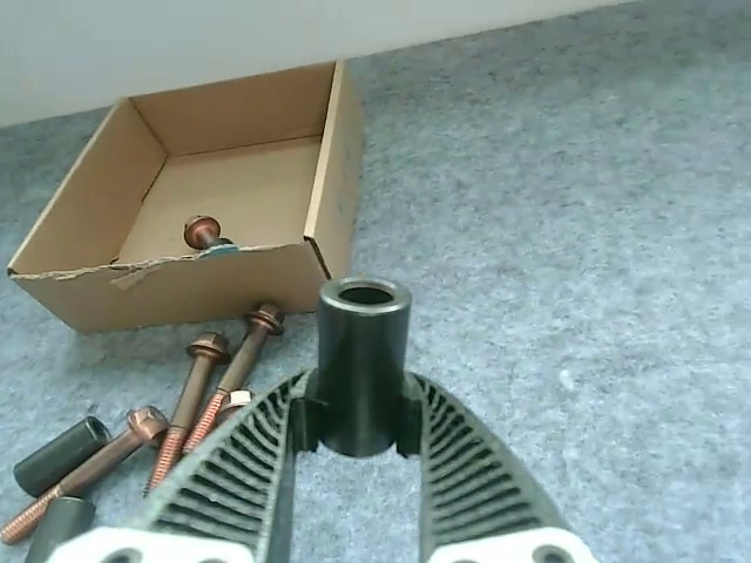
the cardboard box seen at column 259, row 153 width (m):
0.16
